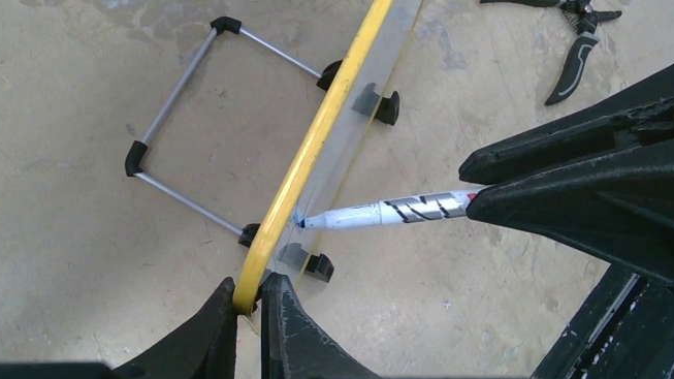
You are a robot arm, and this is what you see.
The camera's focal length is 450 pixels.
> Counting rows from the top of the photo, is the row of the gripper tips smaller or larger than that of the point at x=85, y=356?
smaller
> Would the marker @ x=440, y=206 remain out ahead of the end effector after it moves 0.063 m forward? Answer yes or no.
no
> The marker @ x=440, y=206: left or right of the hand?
right
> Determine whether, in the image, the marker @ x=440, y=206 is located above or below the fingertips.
above
